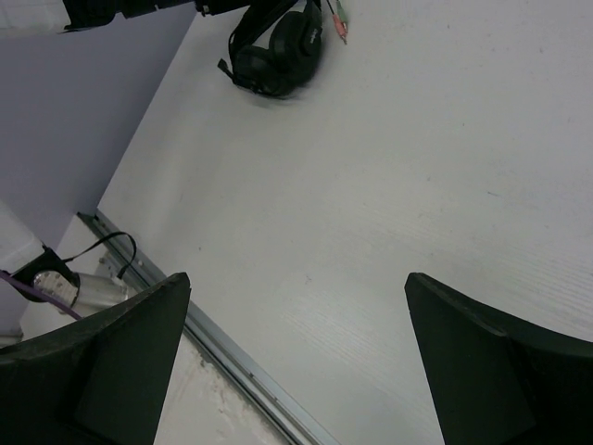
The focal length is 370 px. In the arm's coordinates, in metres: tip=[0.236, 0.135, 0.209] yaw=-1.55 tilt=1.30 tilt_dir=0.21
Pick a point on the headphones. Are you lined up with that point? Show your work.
Headphones: pixel (278, 51)
Spot straight below the gripper: (439, 331)
Offset right in the image ≈ -0.131 m
Offset up in the image ≈ 0.354 m
Image right, in the arm's axes = (cos(yaw), sin(yaw)) = (cos(-1.55), sin(-1.55)) = (0.021, -1.000)
Image up, in the arm's axes = (-sin(yaw), cos(yaw)) = (1.000, 0.021)
Move = offset right * image right + offset up * image up = -0.131 * (0.021, -1.000) + 0.354 * (1.000, 0.021) = (0.351, 0.138) m
Goal = tip + move = (0.236, 0.135) + (0.351, 0.138) = (0.587, 0.273) m
Distance to move = sqrt(0.351^2 + 0.138^2) = 0.377 m
Lined up (within 0.02 m)? 0.377 >= 0.02, so no
